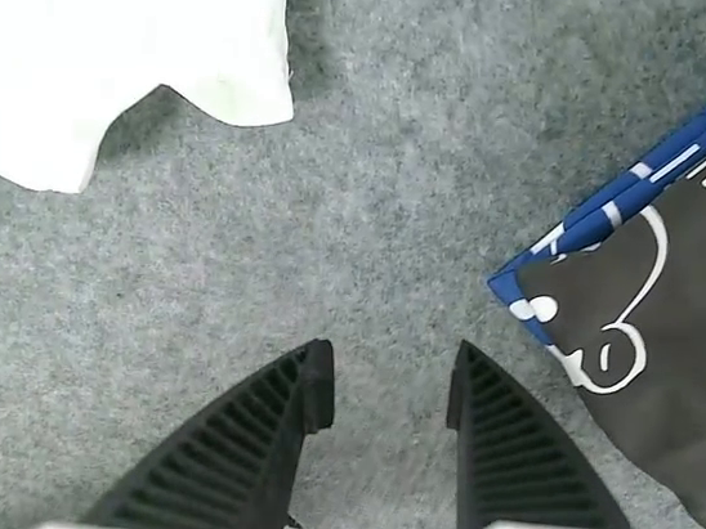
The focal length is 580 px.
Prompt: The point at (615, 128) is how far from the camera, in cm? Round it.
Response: Around 22 centimeters.

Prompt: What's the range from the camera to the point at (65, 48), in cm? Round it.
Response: Estimated at 21 centimeters.

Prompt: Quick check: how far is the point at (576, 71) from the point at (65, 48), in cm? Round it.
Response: They're about 19 centimeters apart.

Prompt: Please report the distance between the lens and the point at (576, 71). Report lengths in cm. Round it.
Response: Approximately 21 centimeters.

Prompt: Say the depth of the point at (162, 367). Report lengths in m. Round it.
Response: 0.25 meters or so.

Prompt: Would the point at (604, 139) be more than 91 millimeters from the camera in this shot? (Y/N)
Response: Y

